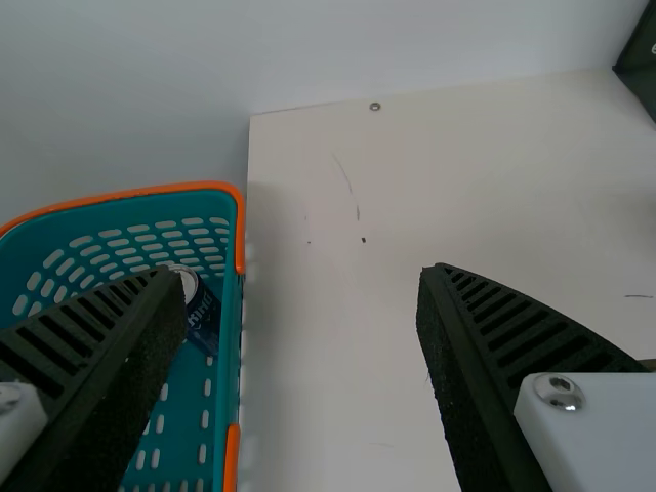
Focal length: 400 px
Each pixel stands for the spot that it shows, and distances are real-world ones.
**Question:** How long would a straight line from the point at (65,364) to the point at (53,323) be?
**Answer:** 1.3 cm.

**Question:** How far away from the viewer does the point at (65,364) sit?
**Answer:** 7.9 cm.

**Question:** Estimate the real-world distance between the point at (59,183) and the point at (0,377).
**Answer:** 65.6 cm.

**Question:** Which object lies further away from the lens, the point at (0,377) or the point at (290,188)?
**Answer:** The point at (290,188).

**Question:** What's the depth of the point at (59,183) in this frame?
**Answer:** 61.1 cm.

